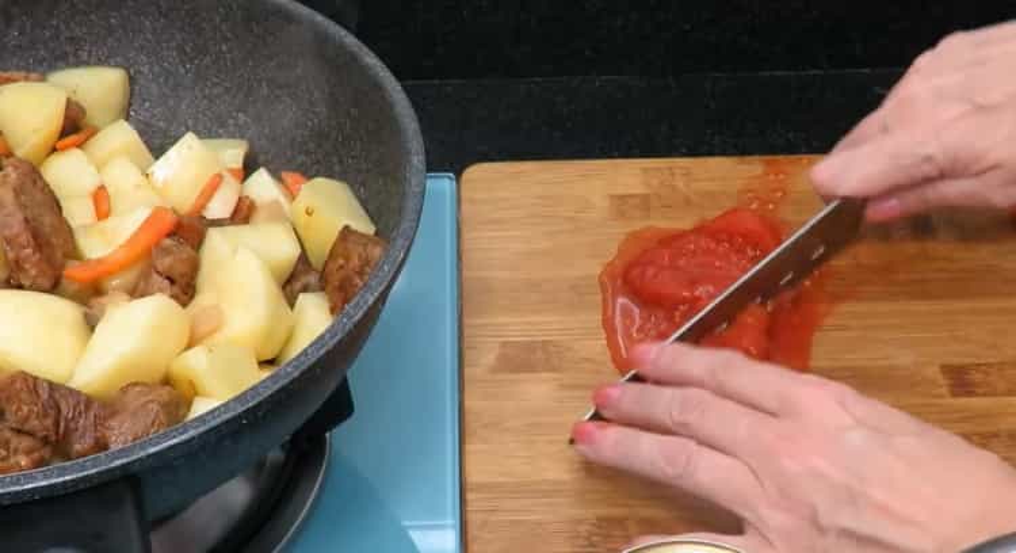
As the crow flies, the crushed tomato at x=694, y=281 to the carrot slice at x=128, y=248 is 285 millimetres.
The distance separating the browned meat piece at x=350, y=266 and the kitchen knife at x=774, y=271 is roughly 223 millimetres.
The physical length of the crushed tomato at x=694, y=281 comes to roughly 116 millimetres.
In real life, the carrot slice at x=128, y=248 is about 53 millimetres long.
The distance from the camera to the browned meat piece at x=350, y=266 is 795 millimetres.
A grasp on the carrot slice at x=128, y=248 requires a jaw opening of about 10 millimetres.
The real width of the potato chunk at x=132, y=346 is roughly 37 millimetres.
